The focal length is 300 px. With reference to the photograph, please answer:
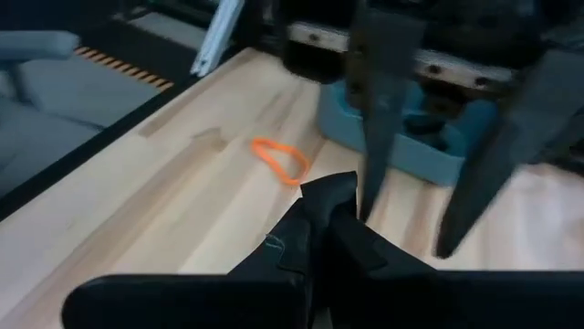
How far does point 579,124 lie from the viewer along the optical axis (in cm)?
10.8

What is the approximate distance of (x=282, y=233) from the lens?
0.249 ft

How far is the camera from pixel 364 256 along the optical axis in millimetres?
65

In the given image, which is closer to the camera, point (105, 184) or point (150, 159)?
point (105, 184)

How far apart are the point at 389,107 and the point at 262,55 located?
0.387m

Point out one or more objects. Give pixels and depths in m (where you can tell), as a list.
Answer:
- teal basket [411, 150]: 0.302 m
- orange band [277, 157]

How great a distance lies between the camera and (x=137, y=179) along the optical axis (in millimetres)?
273

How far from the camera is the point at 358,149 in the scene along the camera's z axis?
0.339m

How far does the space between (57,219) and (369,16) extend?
0.880 feet

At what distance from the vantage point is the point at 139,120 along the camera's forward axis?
1.064 feet

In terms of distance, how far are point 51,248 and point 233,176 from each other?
0.151 meters

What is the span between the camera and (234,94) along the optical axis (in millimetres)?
383

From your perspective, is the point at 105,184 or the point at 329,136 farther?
the point at 329,136

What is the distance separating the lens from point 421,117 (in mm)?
388

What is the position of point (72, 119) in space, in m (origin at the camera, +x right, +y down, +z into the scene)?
(-0.232, -0.045, 0.313)

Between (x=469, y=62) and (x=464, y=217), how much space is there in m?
0.070

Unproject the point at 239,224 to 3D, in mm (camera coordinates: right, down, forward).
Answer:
(-45, 54, 259)
